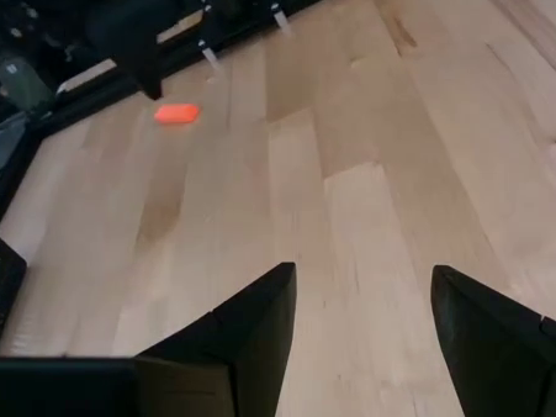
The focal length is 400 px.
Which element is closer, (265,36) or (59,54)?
(265,36)

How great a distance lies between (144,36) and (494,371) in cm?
31.3

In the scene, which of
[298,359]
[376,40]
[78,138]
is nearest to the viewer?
[298,359]

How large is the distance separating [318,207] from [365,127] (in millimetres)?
85

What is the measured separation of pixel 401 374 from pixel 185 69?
50.6cm

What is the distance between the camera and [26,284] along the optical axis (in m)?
0.436

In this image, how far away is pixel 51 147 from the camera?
0.632 m

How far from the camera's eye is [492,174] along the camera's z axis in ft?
0.810

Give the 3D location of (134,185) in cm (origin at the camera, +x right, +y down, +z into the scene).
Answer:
(-15.3, -2.5, 45.4)

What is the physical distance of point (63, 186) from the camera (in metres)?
0.533

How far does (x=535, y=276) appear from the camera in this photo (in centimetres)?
19.9

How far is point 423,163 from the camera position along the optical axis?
0.280m

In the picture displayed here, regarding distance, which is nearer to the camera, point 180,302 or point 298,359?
point 298,359

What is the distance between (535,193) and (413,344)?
118mm

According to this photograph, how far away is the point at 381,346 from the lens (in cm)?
21.9

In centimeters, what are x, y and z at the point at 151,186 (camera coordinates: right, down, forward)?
(-13.1, -2.3, 43.7)

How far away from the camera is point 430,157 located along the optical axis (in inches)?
11.00

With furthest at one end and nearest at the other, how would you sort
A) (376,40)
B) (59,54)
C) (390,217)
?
(59,54)
(376,40)
(390,217)

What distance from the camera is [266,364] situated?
0.077 m

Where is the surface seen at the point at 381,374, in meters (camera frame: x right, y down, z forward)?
(0.056, 0.090, 0.211)

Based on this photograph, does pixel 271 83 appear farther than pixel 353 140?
Yes

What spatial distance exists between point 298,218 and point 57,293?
0.832 ft

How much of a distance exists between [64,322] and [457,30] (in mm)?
439
